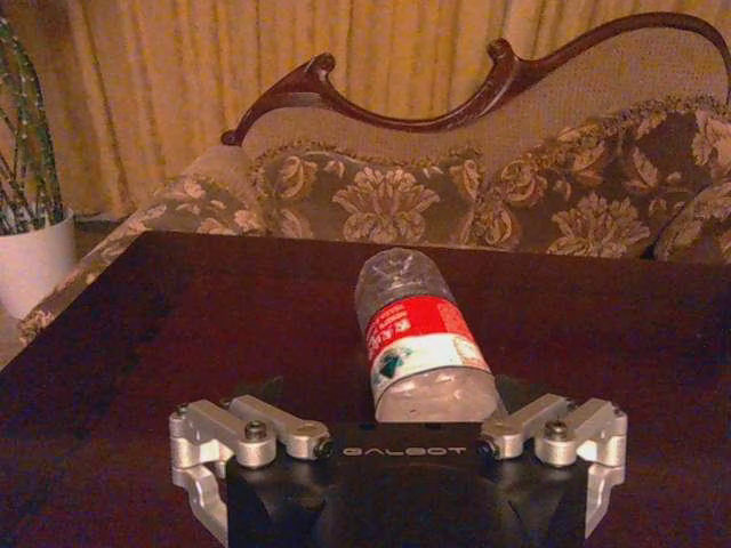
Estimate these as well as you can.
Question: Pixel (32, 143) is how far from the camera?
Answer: 1.49 meters

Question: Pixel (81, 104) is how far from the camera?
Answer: 1.94 meters

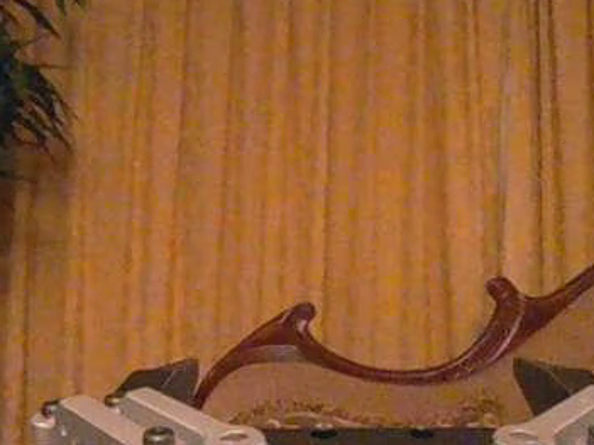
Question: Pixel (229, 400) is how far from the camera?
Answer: 1.78 meters

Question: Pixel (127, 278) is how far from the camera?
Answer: 2.41 meters

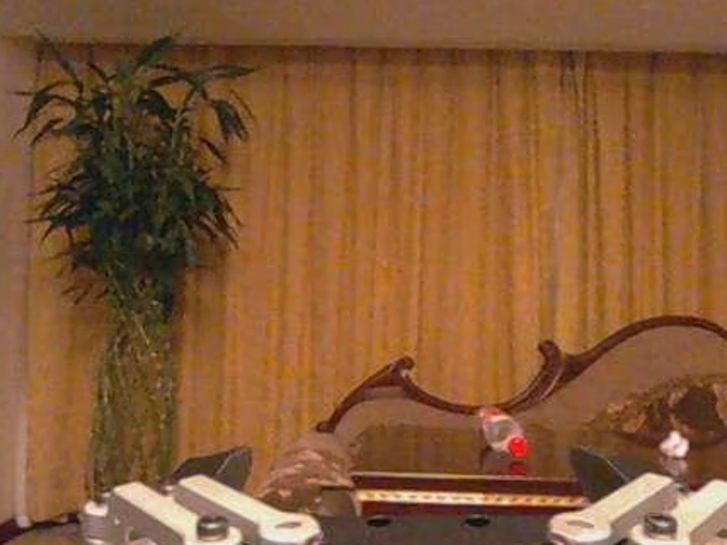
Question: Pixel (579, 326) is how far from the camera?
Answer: 3.10 meters

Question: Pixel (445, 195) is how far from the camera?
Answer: 3.19 meters

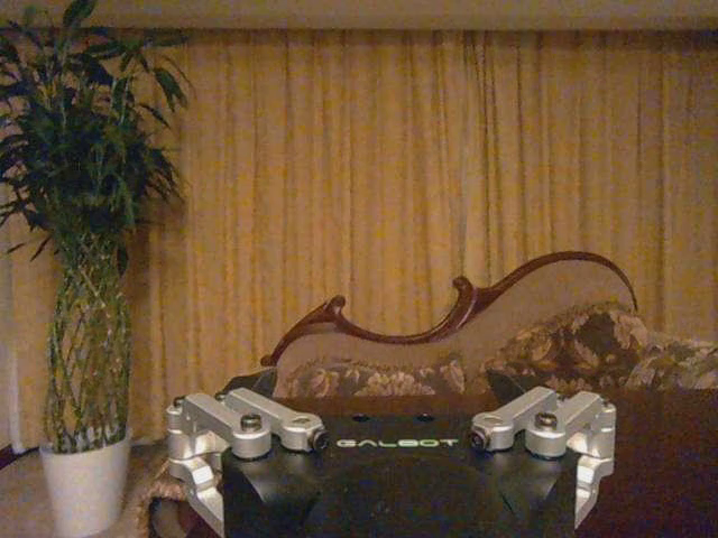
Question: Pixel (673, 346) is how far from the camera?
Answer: 1.66 meters

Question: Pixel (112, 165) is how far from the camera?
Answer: 1.73 meters

